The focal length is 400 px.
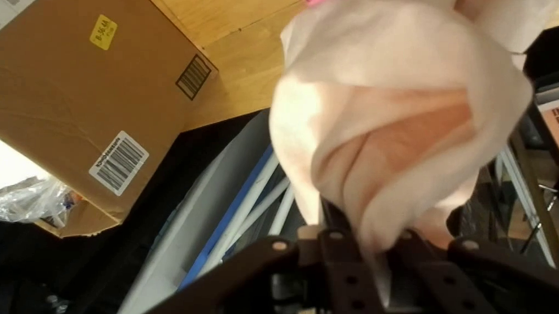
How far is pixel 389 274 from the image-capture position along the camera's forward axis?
5.01 inches

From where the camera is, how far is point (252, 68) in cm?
66.8

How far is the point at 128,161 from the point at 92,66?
0.439 feet

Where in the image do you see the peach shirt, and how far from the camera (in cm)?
(393,128), 14.2 cm

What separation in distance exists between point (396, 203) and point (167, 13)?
0.598 metres

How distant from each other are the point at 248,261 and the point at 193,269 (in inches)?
49.76

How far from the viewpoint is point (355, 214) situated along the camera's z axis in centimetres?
14.0

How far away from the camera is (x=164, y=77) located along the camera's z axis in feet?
2.014

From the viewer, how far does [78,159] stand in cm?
49.7

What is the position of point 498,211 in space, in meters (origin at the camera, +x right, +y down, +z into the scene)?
(1.022, 0.257, 1.897)

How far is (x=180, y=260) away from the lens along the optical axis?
1332mm

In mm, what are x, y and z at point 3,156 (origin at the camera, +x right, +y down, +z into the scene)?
(-368, 0, 532)

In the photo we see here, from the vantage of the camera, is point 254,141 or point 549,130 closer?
point 549,130

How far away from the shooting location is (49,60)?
49.5 cm

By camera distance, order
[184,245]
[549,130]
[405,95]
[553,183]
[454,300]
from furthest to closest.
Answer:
[553,183] > [184,245] > [549,130] > [405,95] > [454,300]

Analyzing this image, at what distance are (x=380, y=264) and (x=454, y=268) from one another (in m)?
0.031

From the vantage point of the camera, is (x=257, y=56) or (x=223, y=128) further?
(x=223, y=128)

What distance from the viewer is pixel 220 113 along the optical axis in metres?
0.793
